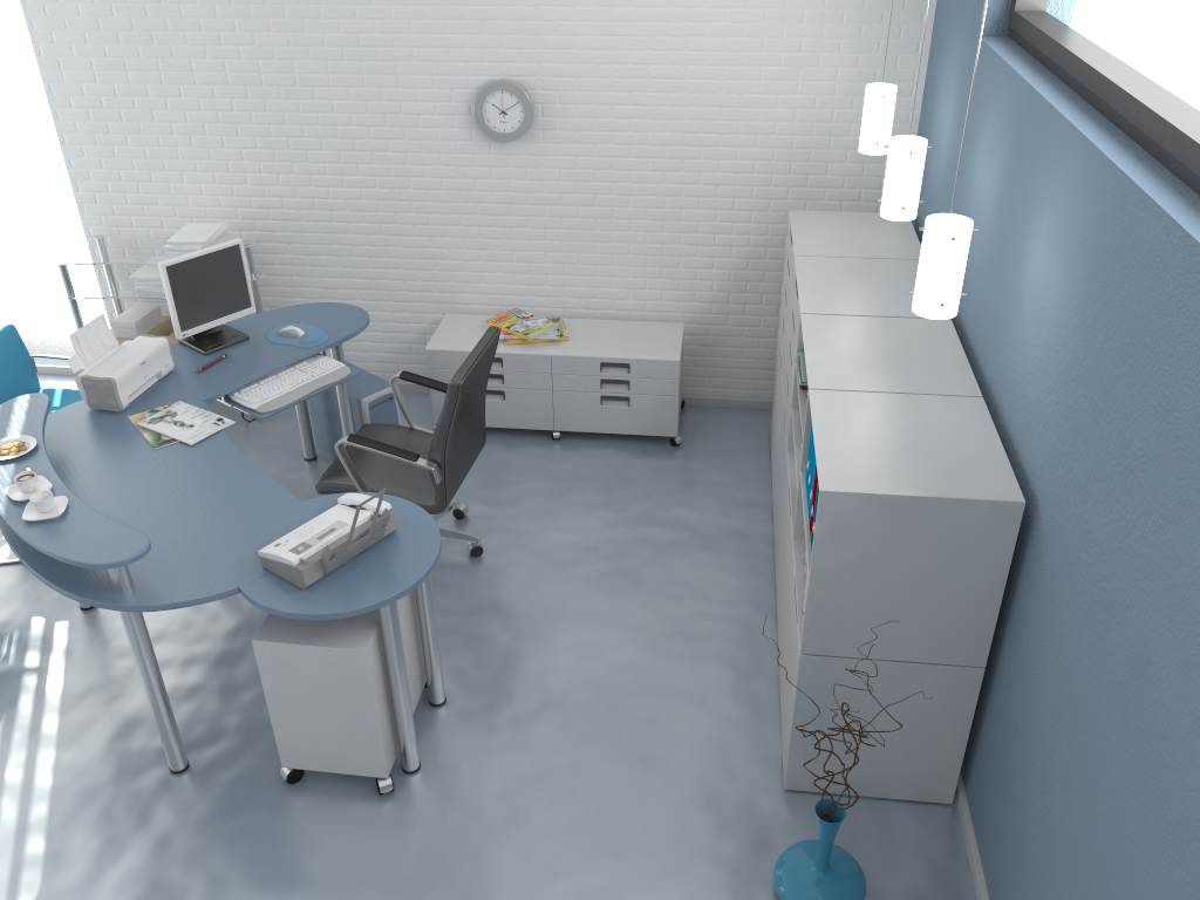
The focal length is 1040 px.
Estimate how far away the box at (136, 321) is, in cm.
535.2
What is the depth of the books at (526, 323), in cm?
512.4
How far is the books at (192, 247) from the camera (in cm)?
511.0
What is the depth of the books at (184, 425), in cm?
384.0
